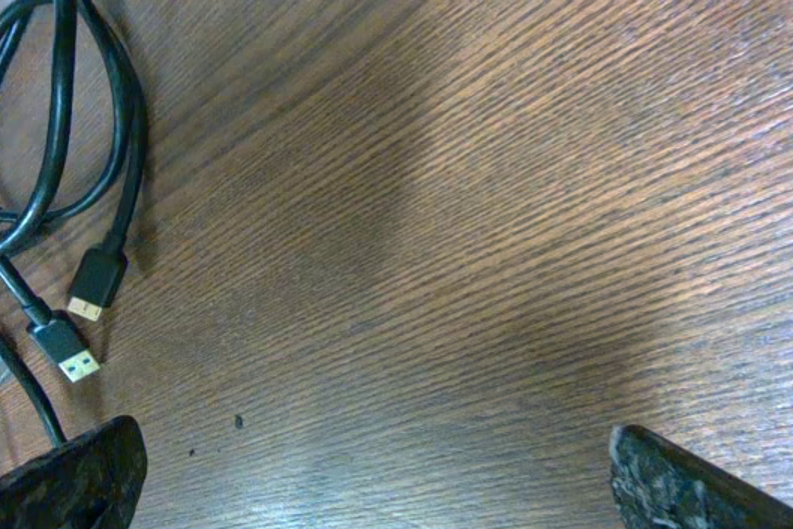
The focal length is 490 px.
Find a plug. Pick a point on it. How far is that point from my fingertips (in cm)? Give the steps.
Where the fingertips would meet: at (381, 446), depth ≈ 9.5 cm
Plug: at (54, 336), depth ≈ 20.8 cm
Forward = object depth − fingertip depth = 20.8 − 9.5 = 11.3 cm
Right of the fingertips ≈ -14.1 cm
Down from the fingertips ≈ -0.5 cm
Distance = √(forward² + right² + down²) = √(11.3² + (-14.1)² + (-0.5)²) = 18.1 cm
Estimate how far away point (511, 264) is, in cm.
12.4
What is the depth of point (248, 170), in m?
0.167
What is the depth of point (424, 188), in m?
0.135
